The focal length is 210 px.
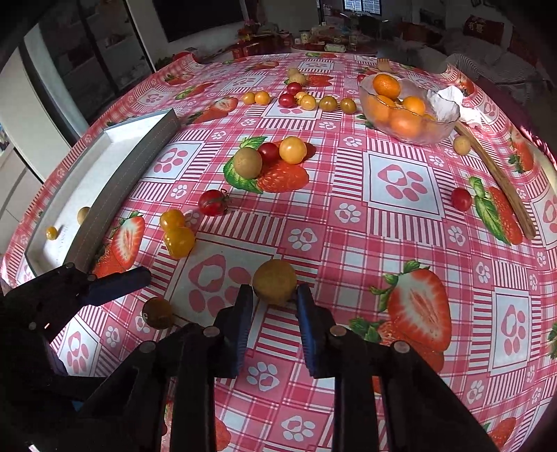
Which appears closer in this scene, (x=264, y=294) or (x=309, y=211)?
(x=264, y=294)

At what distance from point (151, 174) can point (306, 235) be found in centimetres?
19.6

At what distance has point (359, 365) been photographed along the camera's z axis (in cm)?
5.8

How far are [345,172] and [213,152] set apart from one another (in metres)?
0.139

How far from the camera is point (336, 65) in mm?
347

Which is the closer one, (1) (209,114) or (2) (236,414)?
(2) (236,414)

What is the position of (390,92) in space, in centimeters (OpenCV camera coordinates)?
(13.8, -17.1, 18.1)

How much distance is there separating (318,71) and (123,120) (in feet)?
1.428

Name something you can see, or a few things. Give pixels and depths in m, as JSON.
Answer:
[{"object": "tan round fruit", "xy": [274, 282], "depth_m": 0.112}]

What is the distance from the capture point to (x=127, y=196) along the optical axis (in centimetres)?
20.8

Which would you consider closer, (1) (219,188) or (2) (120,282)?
(2) (120,282)

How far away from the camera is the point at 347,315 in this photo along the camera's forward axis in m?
0.117

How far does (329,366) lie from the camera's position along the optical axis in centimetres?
6.7

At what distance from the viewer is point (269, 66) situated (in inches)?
14.70

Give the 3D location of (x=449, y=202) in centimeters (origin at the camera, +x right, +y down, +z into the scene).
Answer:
(15.8, -3.2, 14.1)

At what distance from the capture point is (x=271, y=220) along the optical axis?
0.159m

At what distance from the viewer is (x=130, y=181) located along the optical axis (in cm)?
20.5

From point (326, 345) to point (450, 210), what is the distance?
0.162 m
